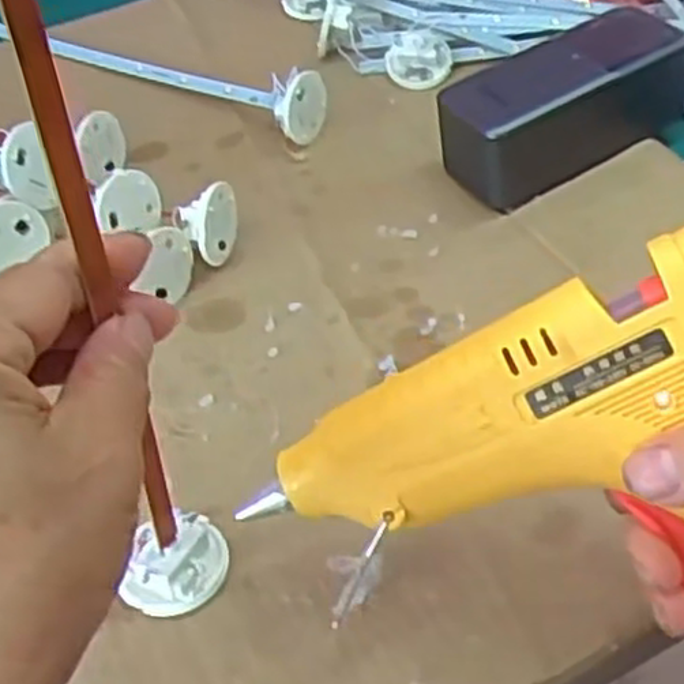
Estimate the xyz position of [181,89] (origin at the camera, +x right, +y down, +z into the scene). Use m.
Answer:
(-0.096, -0.151, 0.580)

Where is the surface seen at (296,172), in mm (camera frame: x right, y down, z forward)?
(-25, -92, 524)

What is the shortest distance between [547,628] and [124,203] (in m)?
0.263

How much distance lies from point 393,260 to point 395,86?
0.158 m

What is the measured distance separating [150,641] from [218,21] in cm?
45.5

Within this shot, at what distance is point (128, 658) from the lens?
33.4cm

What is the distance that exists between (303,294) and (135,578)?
0.164 metres

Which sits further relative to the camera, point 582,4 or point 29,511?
point 582,4

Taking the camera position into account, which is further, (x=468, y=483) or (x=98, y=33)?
(x=98, y=33)

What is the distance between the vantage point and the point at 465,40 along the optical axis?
581 mm

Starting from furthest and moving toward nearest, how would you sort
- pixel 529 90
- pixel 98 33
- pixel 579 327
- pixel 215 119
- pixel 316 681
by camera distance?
pixel 98 33, pixel 215 119, pixel 529 90, pixel 316 681, pixel 579 327

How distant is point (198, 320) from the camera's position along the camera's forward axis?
0.451 m

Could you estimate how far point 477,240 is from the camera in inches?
18.98

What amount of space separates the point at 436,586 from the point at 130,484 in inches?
6.17

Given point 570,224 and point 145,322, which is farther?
point 570,224

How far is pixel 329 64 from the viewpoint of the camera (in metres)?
0.595

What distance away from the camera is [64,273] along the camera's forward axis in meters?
0.243

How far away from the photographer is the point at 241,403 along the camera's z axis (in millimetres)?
411

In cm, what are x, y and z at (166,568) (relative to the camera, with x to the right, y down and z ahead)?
(-6.0, 7.8, 34.1)

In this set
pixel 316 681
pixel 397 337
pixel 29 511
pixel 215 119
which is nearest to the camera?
pixel 29 511

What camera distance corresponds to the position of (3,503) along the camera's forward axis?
19.9cm

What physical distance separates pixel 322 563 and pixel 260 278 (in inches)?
6.38

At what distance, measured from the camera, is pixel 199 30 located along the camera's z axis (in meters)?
0.651
